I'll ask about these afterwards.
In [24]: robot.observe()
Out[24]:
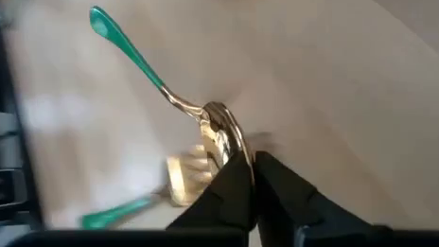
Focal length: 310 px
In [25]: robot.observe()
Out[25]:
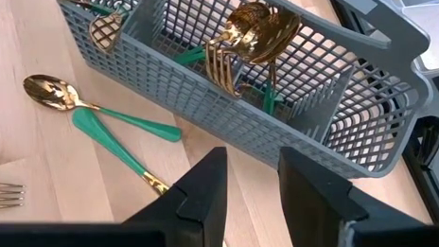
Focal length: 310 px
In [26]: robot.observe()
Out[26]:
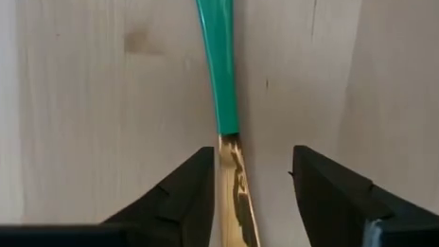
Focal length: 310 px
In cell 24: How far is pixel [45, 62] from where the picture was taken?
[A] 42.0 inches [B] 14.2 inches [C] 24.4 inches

[B]

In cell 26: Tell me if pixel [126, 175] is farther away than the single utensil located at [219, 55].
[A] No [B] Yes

[B]

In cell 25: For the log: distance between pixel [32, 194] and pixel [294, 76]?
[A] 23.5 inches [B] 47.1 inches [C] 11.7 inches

[C]

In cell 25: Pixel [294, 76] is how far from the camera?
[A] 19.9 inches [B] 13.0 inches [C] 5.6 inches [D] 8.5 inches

[B]

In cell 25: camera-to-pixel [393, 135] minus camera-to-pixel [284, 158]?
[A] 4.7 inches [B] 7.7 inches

[B]

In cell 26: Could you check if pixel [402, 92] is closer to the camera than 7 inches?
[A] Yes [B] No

[A]

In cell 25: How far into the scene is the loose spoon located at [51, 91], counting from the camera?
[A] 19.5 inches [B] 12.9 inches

[B]

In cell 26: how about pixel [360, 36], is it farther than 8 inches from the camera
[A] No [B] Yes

[A]

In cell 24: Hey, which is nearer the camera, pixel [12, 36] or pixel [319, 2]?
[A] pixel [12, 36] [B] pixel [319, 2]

[B]

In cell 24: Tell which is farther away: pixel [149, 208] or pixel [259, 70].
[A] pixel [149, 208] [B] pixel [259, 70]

[A]

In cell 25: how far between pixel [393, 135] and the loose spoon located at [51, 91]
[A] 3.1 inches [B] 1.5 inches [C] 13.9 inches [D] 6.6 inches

[C]

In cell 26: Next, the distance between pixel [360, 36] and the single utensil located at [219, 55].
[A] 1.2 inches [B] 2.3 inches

[B]

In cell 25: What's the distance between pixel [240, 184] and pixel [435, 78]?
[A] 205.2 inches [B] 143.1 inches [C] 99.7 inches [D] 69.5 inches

[D]

